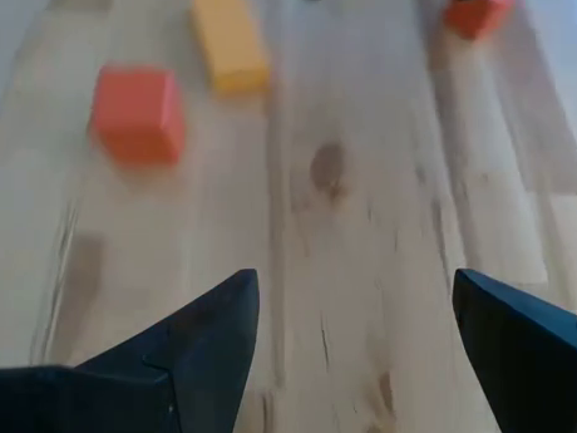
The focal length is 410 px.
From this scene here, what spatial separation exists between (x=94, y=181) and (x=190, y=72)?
0.248 feet

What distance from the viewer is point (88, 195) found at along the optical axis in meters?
0.186

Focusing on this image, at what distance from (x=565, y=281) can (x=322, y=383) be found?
0.434 feet

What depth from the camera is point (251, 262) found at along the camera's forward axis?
181 mm

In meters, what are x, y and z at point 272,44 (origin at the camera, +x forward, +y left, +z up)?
(0.233, 0.008, 0.098)

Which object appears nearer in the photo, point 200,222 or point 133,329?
point 133,329

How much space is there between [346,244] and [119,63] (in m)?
0.148

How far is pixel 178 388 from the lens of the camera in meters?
0.064

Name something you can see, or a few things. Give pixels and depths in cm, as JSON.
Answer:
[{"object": "red block", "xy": [137, 113], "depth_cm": 16.9}, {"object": "yellow block", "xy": [230, 40], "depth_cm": 21.1}]

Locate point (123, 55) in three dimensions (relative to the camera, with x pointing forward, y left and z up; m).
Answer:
(0.218, 0.085, 0.083)

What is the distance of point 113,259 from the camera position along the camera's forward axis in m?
0.176

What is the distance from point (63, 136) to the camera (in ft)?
0.642

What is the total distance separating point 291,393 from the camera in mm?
161

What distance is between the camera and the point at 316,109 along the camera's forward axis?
21.8 cm

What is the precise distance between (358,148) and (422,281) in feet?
0.246

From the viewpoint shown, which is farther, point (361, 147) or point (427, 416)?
point (361, 147)

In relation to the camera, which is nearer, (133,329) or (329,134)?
(133,329)

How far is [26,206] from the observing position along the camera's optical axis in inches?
7.11
